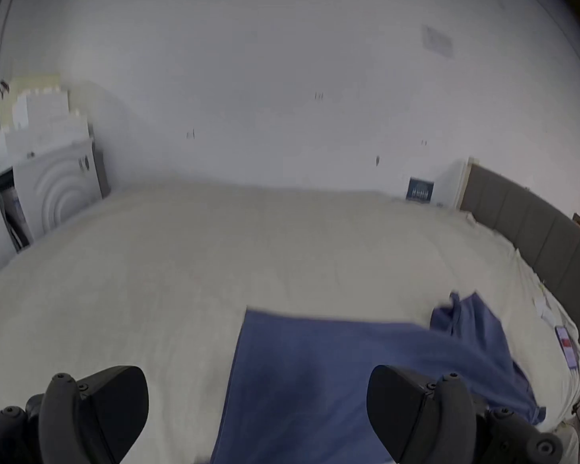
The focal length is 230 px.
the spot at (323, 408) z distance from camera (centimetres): 23.8
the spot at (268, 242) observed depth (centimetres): 59.4
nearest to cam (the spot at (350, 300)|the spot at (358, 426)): spot at (358, 426)
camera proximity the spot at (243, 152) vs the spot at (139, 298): spot at (139, 298)
